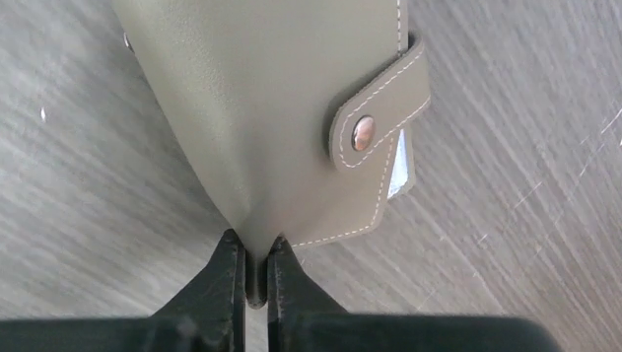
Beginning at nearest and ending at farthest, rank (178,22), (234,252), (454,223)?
1. (178,22)
2. (234,252)
3. (454,223)

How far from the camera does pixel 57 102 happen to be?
0.375 ft

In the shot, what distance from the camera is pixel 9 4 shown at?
10.2 centimetres

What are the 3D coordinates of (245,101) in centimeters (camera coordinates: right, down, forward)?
(-1.7, -1.9, 11.1)

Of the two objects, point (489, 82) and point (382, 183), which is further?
point (489, 82)

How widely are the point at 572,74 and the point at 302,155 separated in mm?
129

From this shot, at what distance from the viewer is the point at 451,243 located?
0.20 m

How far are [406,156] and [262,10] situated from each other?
83mm

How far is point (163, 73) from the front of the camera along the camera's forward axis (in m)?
0.10

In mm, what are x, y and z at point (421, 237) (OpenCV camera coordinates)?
(47, 26, 188)

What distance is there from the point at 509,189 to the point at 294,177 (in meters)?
0.12

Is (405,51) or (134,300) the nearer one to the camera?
(405,51)

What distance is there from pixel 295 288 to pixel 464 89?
0.11m

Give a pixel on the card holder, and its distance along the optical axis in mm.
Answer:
(269, 88), 112 mm

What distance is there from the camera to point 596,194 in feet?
0.73

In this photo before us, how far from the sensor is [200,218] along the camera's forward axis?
14.5cm

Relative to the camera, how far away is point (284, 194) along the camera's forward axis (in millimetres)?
129

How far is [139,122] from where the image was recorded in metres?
0.12
